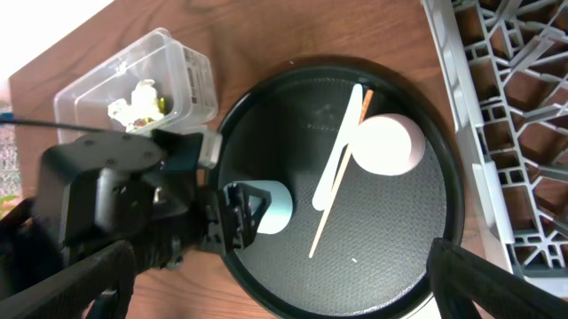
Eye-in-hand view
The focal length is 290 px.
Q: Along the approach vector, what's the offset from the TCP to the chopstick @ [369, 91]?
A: About 29.1cm
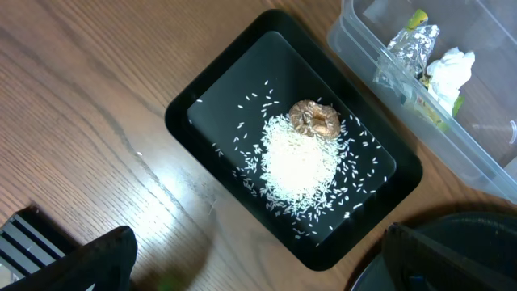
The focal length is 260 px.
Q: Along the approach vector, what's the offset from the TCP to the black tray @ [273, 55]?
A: About 27.1cm
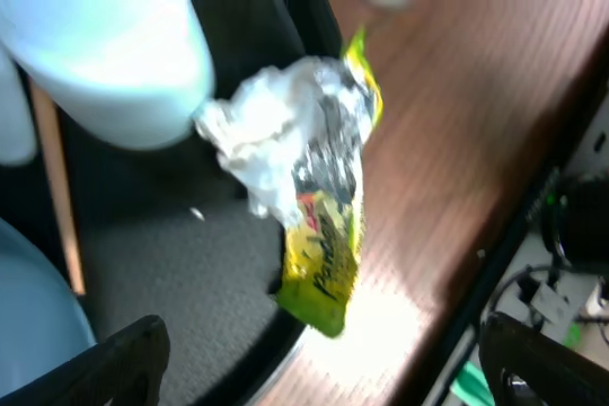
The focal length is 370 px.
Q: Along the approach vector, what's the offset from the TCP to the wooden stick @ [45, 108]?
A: About 10.2cm
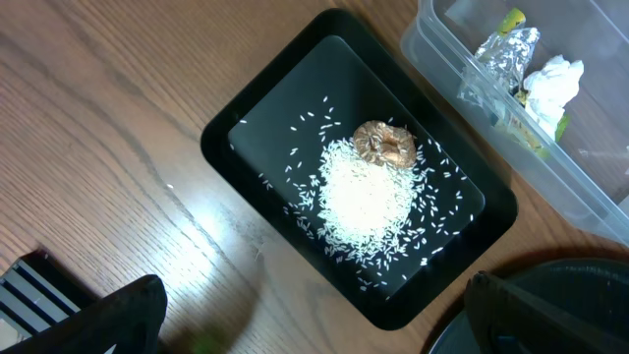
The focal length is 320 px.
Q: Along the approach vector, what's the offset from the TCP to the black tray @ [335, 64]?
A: About 26.8cm
